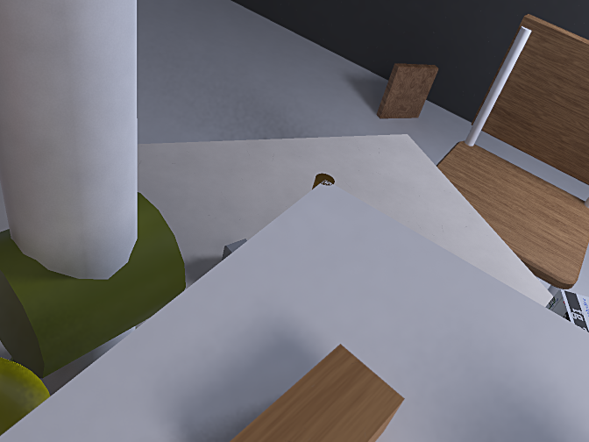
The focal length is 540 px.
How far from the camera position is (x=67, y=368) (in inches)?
17.14

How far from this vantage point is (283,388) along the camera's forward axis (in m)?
0.232

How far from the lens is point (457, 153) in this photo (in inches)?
60.08

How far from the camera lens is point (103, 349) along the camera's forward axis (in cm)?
43.4

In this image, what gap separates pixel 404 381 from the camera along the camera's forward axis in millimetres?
248

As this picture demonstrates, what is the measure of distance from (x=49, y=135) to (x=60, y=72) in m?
0.039

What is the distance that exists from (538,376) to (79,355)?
30.8 cm

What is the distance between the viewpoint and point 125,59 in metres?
0.304

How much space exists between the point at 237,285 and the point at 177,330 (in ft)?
0.128

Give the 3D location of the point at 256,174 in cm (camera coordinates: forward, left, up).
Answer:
(85.7, 5.9, 7.4)

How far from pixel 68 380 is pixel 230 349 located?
0.264 meters

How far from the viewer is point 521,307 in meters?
0.302

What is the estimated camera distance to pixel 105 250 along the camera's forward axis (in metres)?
0.369

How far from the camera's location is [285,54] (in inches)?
112.65

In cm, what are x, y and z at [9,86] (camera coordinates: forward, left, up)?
(28.9, 14.6, 6.9)

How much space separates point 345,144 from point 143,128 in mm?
1294

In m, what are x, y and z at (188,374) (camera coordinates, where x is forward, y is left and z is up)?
(0.228, 0.044, -0.064)
